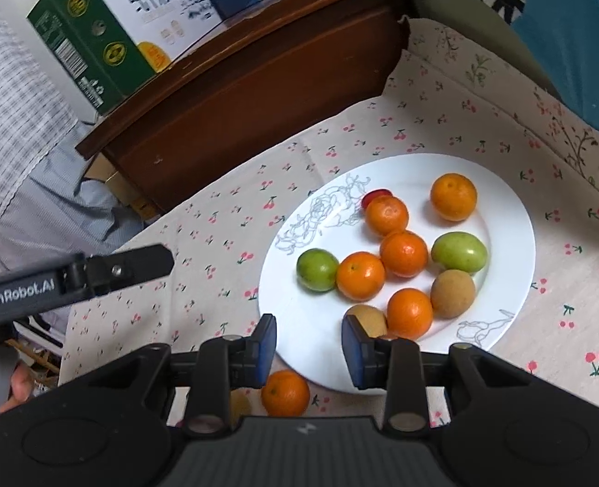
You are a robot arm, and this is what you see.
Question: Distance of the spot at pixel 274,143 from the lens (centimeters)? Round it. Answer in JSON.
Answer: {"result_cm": 44}

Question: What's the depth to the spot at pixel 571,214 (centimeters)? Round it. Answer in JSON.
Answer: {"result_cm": 18}

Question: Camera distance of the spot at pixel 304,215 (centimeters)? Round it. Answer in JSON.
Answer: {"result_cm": 30}

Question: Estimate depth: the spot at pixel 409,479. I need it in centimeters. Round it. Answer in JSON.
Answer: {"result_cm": 4}

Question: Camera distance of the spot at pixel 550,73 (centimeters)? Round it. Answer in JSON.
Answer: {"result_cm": 14}

